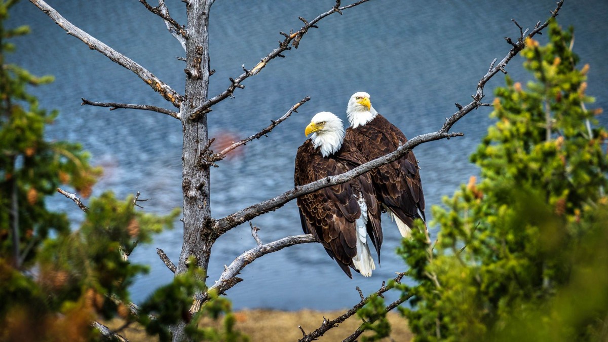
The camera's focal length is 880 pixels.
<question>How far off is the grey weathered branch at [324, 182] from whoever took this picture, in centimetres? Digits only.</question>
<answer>397</answer>
